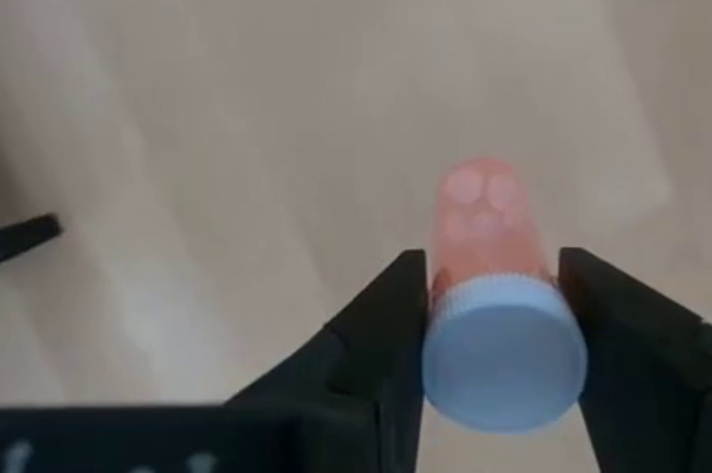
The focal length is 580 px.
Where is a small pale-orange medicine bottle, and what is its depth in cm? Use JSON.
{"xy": [503, 365], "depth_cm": 8.2}
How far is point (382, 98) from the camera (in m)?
0.220
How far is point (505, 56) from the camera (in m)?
0.210
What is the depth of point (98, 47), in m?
0.236
